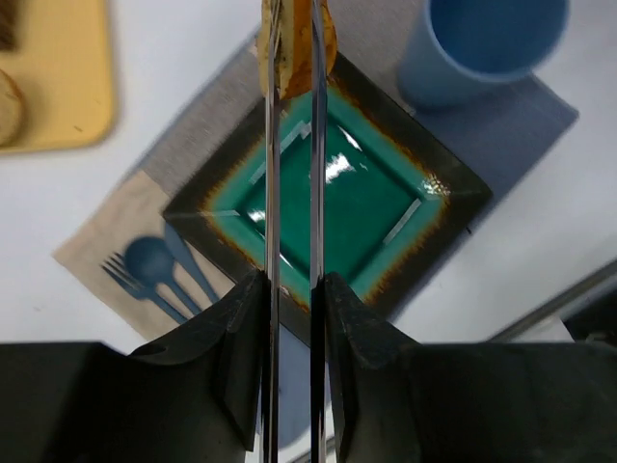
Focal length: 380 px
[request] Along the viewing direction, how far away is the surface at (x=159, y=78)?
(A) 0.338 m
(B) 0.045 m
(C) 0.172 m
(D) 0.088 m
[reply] (A) 0.338 m
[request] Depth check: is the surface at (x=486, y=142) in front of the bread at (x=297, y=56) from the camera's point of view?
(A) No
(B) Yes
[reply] (A) No
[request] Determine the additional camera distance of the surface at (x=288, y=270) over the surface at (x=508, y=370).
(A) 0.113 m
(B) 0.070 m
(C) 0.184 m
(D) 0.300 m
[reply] (D) 0.300 m
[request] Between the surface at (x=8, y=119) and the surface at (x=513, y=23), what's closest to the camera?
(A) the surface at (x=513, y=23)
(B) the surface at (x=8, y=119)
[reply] (A) the surface at (x=513, y=23)
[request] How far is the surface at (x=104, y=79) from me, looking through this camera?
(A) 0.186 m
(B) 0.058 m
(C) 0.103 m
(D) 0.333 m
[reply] (D) 0.333 m
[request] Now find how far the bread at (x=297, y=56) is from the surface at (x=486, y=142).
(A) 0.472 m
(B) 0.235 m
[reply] (B) 0.235 m
